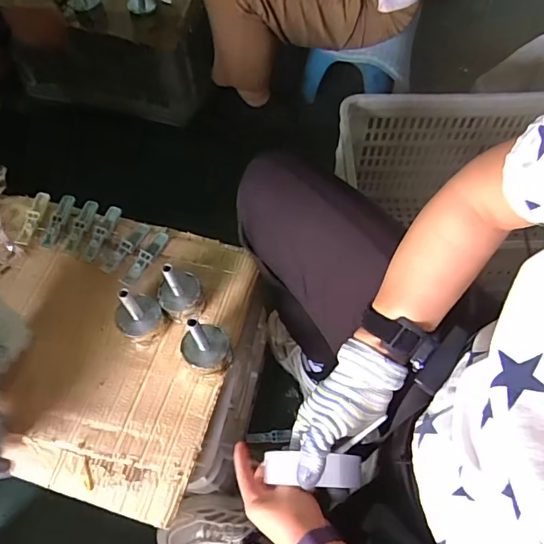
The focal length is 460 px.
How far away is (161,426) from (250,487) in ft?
0.521

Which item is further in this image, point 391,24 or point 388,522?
point 391,24

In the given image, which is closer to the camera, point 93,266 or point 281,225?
point 281,225

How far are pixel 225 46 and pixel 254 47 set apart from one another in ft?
0.233

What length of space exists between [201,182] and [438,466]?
144.5 centimetres

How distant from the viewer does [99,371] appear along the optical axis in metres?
0.626

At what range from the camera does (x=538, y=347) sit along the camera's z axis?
0.963 ft

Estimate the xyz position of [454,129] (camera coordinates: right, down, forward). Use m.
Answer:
(0.402, -0.312, 1.035)

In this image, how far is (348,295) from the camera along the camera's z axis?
1.944 ft

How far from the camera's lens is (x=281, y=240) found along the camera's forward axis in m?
0.590

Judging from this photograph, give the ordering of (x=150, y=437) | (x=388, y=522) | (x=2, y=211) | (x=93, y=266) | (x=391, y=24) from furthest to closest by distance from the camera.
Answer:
(x=391, y=24) → (x=2, y=211) → (x=93, y=266) → (x=150, y=437) → (x=388, y=522)

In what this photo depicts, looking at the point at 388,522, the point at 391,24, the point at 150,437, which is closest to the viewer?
the point at 388,522

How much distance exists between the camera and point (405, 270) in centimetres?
45.2

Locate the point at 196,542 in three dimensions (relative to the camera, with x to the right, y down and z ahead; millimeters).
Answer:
(-119, 424, 697)

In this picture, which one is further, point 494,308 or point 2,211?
point 2,211

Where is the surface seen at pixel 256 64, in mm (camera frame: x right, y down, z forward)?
(-40, -513, 1172)

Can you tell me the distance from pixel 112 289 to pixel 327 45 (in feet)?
3.088

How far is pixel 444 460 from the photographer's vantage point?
39.4 cm

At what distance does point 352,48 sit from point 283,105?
300 mm

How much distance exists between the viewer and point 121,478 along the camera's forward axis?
1.811 ft

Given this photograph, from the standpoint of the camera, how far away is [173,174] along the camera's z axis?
1644 mm

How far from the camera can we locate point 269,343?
0.975 m

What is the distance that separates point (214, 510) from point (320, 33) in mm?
1111
